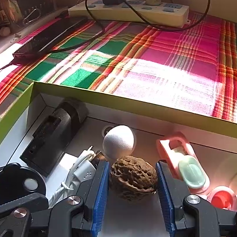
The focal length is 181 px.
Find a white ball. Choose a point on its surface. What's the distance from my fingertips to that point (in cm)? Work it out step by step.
Where the fingertips would meet: pixel (132, 170), depth ≈ 12.9 cm
White ball: pixel (118, 142), depth ≈ 12.3 cm
Forward = object depth - fingertip depth = 12.3 - 12.9 = -0.6 cm
Right of the fingertips ≈ -0.9 cm
Down from the fingertips ≈ -2.2 cm
Distance = √(forward² + right² + down²) = √((-0.6)² + (-0.9)² + (-2.2)²) = 2.5 cm
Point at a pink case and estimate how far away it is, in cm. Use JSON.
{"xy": [178, 155], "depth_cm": 11.4}
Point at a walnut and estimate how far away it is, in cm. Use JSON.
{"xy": [133, 177], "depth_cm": 10.2}
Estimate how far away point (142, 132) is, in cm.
14.9
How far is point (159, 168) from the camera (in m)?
0.106
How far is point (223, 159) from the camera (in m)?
0.128
